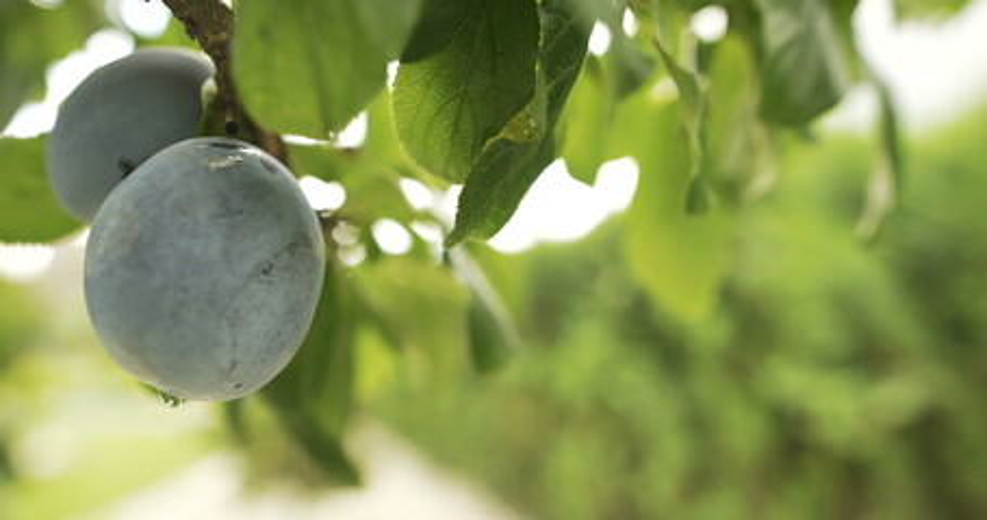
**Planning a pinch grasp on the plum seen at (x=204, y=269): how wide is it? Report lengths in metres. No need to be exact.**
Looks like 0.04 m.

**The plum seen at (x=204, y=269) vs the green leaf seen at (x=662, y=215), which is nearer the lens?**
The plum is in front.

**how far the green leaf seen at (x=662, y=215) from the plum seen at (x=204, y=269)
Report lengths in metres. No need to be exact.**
The distance is about 0.18 m.

